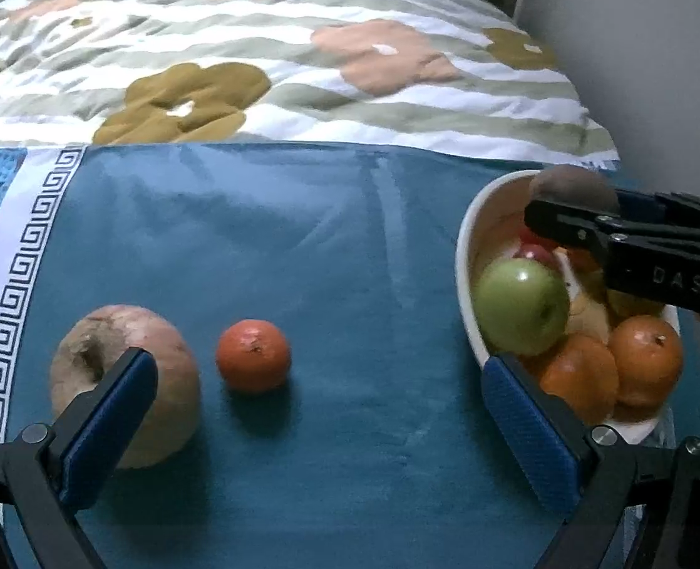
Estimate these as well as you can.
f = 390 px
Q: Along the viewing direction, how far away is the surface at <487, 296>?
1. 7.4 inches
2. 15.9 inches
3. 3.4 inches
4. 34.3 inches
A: 1
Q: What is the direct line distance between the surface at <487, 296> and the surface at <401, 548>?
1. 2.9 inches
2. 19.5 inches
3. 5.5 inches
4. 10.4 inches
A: 3
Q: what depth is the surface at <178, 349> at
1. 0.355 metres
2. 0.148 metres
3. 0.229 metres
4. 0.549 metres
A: 2
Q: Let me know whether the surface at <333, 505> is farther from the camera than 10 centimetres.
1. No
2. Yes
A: 2
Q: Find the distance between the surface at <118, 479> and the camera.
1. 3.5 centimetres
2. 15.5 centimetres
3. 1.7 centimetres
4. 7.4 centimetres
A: 2
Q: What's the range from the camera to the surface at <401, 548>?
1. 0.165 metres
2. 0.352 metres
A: 1
